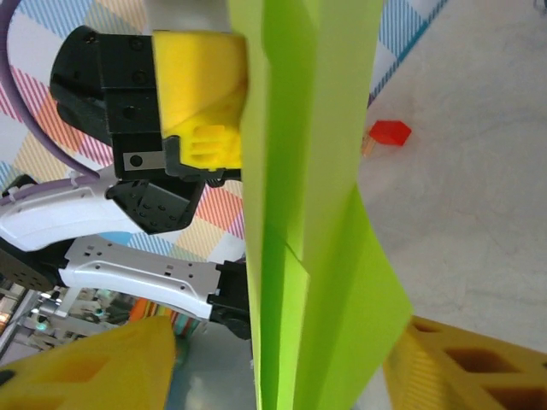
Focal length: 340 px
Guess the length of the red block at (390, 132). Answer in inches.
2.5 in

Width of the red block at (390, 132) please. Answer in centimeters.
3.7 cm

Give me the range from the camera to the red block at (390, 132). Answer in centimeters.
51.7 cm

